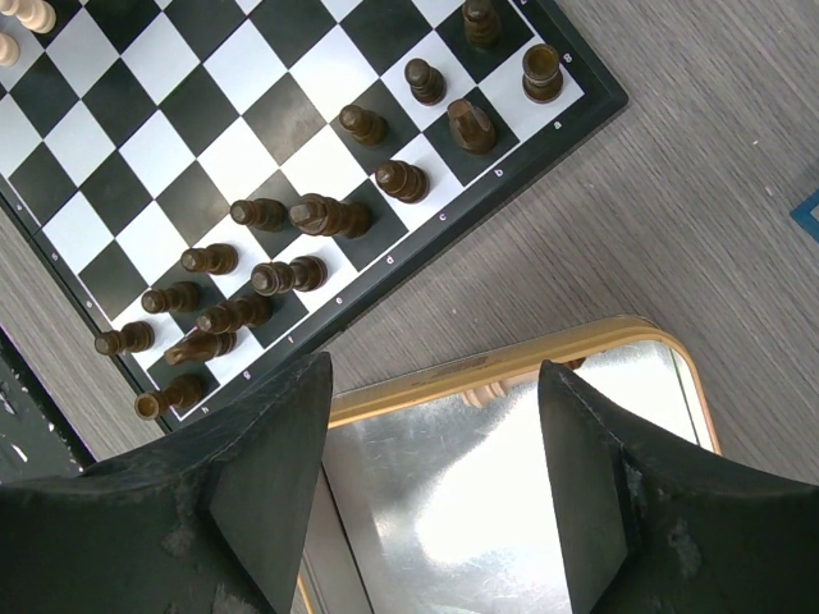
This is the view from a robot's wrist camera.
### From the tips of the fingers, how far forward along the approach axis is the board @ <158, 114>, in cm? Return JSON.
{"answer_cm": 16.5}

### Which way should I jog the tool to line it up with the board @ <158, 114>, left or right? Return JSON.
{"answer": "left"}

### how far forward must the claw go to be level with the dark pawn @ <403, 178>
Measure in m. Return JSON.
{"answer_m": 0.098}

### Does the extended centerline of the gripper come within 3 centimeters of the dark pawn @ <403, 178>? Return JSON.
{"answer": true}

